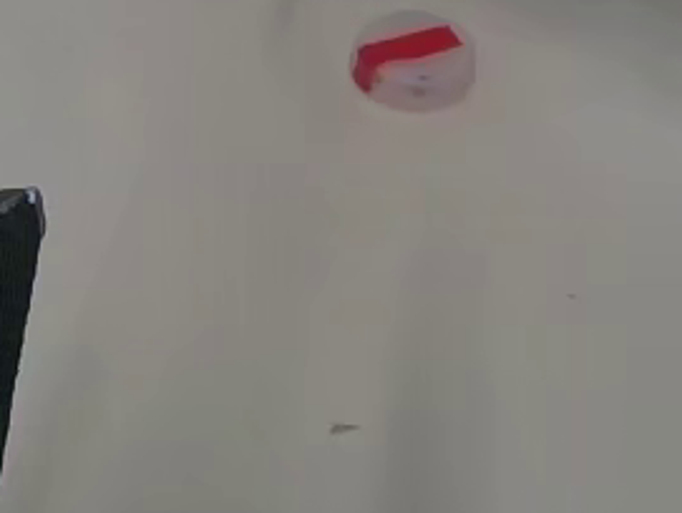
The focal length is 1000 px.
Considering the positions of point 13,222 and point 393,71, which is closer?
point 13,222

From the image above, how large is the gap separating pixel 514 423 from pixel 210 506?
7.7 cm

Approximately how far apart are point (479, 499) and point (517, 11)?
188mm

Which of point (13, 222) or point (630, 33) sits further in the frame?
point (630, 33)

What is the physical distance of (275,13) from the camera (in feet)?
1.147

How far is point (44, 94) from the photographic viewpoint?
1.032 ft

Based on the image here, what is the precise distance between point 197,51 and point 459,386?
0.494ft

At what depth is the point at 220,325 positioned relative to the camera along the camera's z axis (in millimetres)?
264

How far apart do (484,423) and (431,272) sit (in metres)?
0.047

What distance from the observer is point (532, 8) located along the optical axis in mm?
355

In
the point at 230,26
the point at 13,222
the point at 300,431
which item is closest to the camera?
the point at 13,222

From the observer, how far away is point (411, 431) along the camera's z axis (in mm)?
249

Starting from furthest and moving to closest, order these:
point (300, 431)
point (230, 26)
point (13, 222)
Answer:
point (230, 26), point (300, 431), point (13, 222)

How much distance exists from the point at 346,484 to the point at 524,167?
12.0 cm

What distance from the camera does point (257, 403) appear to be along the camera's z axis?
0.822ft

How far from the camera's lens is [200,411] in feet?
0.809

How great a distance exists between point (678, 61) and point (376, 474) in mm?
191

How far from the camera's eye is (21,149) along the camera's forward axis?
0.299 metres

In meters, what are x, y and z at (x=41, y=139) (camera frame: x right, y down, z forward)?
(-0.093, -0.036, 0.303)

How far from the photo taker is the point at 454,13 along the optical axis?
13.88 inches

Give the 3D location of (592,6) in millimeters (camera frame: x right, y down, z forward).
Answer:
(92, -92, 358)

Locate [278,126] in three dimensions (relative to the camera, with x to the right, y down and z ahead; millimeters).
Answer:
(-20, -42, 316)
